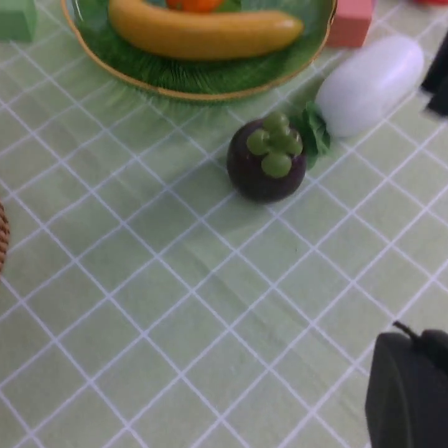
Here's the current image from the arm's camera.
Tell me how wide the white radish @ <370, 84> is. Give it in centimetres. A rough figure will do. 6 cm
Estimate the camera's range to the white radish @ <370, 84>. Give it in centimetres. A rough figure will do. 48 cm
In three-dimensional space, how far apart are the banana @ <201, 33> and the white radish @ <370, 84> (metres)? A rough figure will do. 0.15 m
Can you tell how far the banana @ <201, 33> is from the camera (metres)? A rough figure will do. 0.48 m
